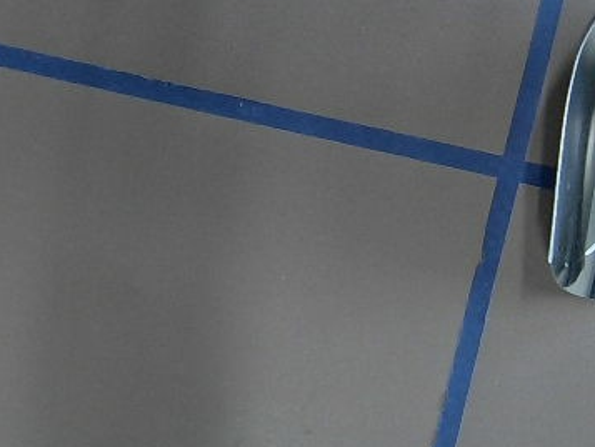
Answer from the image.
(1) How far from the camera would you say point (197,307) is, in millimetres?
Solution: 354 mm.
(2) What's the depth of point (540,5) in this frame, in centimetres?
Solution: 34.8 cm.
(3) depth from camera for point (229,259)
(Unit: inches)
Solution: 13.9 in.
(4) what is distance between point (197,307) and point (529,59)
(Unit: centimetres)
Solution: 18.8 cm.
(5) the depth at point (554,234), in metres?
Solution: 0.342 m.
